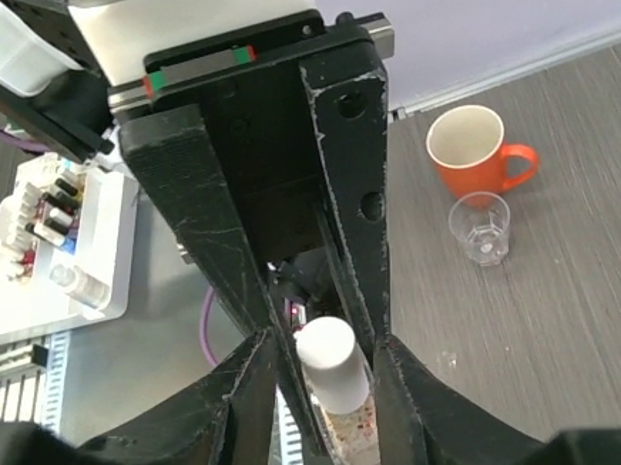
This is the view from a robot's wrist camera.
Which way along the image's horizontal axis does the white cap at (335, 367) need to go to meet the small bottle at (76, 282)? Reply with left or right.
Left
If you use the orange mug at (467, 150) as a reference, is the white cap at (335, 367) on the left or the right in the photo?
Left
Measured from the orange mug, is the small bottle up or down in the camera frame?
Down
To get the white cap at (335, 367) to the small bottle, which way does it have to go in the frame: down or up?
Up
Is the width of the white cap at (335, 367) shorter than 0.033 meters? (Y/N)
Y
